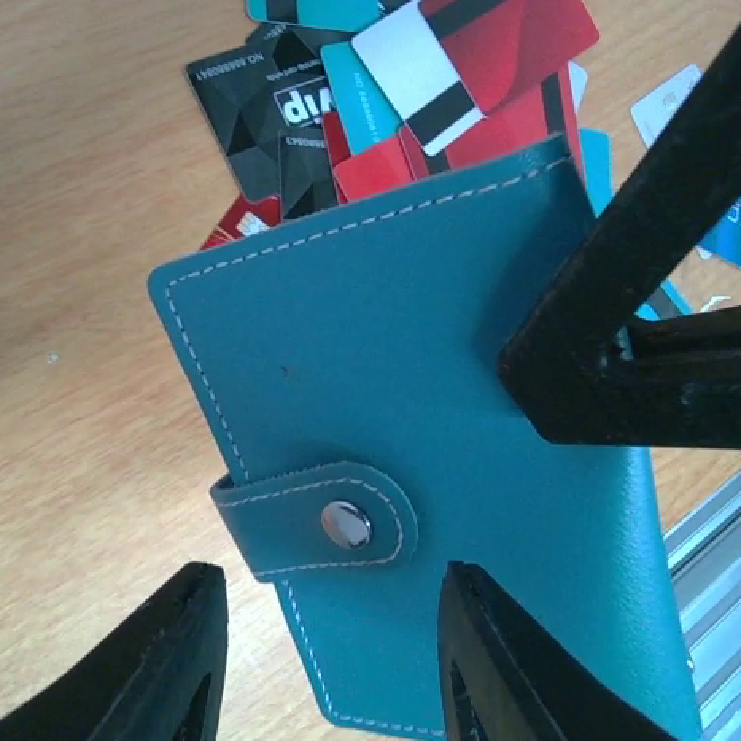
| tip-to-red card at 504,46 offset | 0.07 meters right, 0.08 meters up and 0.23 meters forward |
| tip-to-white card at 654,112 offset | 0.15 meters right, 0.06 meters up and 0.26 meters forward |
